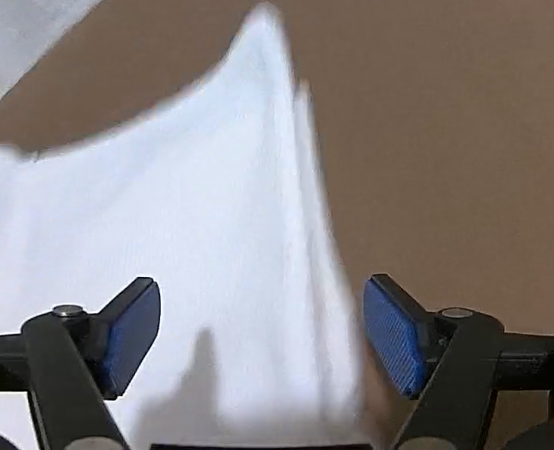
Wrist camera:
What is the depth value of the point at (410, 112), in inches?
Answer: It's 9.0 in away.
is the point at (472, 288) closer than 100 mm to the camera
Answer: No.
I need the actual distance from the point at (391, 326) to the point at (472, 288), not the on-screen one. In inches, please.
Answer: About 3.3 in apart.
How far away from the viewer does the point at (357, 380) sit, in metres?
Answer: That's 0.190 m.
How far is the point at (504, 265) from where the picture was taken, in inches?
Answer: The camera is 7.3 in from the point at (504, 265).
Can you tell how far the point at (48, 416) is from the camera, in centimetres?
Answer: Approximately 6.5 cm.
